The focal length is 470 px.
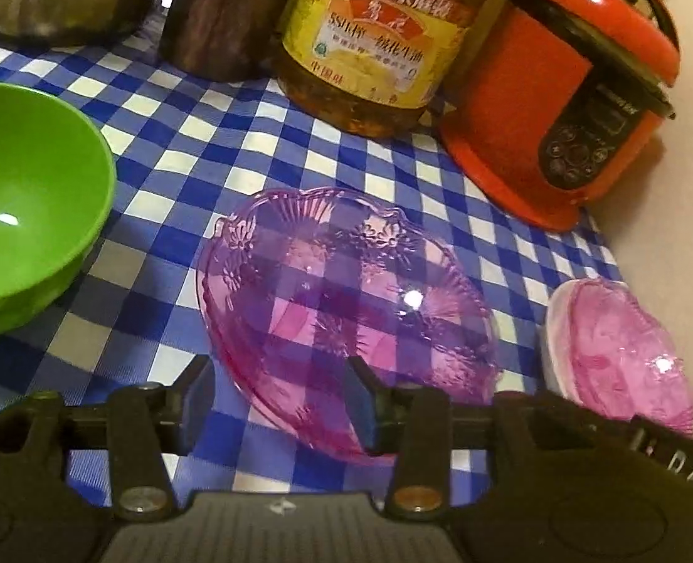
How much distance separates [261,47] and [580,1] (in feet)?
1.06

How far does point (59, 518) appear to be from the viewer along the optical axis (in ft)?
0.16

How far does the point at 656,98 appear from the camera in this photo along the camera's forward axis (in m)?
0.36

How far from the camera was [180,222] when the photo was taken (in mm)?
291

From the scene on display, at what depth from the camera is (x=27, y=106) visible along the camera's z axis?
19.9 cm

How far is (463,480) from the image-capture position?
9.92 inches

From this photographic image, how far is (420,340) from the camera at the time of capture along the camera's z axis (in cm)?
31.0

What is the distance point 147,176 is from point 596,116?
38.9 centimetres

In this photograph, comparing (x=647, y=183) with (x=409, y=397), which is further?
(x=647, y=183)

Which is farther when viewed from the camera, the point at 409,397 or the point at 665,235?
the point at 665,235

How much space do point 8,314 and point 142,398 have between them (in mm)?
115

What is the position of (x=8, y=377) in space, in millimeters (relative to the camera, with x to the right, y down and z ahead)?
(-163, 51, 183)

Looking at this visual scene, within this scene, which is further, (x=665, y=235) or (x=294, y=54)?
(x=665, y=235)

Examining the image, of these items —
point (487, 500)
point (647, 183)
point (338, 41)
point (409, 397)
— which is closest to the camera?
point (487, 500)

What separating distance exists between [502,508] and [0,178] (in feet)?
0.92

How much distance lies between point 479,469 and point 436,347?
0.09 meters

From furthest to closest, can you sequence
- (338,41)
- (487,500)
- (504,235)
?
(504,235), (338,41), (487,500)

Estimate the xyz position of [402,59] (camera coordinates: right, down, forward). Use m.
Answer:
(0.054, -0.193, 0.377)

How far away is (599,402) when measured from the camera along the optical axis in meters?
0.33

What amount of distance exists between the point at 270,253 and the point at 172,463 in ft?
0.50

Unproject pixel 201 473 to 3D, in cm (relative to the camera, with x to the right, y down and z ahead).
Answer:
(-6.5, 9.1, 19.9)

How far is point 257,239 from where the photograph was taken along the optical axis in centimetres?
30.5

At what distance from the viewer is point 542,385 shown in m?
0.33
